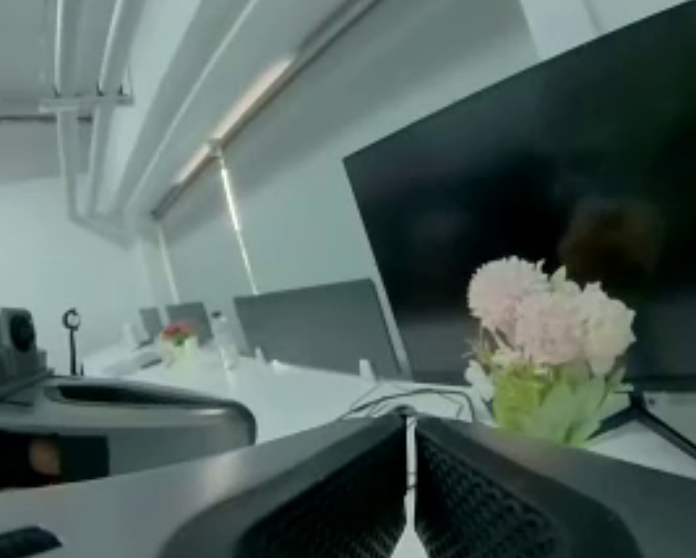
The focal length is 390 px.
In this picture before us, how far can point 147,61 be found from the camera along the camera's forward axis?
158.0cm

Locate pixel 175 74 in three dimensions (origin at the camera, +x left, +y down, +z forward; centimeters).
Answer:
(75.4, -83.3, 148.7)

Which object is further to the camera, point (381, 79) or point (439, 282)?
point (381, 79)

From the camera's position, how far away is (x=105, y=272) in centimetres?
329.1

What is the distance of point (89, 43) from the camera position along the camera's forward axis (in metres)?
1.399

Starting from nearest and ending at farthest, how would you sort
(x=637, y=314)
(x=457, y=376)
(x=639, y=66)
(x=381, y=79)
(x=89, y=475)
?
(x=89, y=475)
(x=639, y=66)
(x=637, y=314)
(x=457, y=376)
(x=381, y=79)

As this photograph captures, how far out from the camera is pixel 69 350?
3.062 m

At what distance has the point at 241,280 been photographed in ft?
6.798

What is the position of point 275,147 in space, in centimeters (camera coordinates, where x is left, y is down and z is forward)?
(29.9, -51.3, 150.5)

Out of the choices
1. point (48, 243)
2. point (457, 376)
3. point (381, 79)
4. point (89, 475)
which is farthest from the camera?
point (48, 243)

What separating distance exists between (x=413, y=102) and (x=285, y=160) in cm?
67.1

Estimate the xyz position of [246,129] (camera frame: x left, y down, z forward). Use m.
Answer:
(0.464, -0.648, 1.655)

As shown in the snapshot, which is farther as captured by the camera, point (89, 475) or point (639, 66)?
point (639, 66)

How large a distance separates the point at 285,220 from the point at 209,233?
914 mm

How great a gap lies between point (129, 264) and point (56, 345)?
924 millimetres

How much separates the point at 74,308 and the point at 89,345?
39.3 centimetres

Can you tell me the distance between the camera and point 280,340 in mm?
1246

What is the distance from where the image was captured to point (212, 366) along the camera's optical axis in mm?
1531

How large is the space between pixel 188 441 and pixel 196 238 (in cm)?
253.5

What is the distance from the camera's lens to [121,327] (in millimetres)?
3252

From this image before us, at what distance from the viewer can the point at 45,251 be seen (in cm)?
314.3

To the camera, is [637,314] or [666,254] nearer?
[666,254]

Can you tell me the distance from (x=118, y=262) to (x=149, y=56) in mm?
2274
